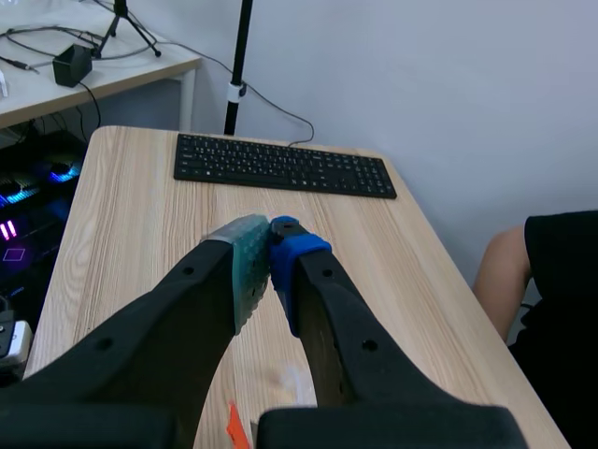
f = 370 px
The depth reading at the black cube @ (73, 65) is 0.703 m.
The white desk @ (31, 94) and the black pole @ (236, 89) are 0.379 m apart.
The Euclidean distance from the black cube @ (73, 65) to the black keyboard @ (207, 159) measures 0.349 m.
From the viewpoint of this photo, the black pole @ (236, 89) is 0.733 m away.
